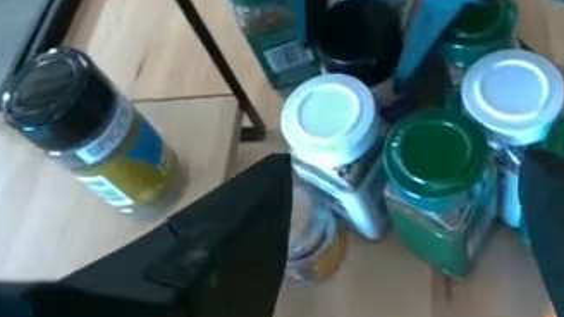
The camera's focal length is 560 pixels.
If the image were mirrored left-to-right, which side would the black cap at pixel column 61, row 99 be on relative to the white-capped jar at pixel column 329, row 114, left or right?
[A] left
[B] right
[B]
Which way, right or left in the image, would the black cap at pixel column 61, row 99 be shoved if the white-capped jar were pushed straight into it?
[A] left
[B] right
[A]
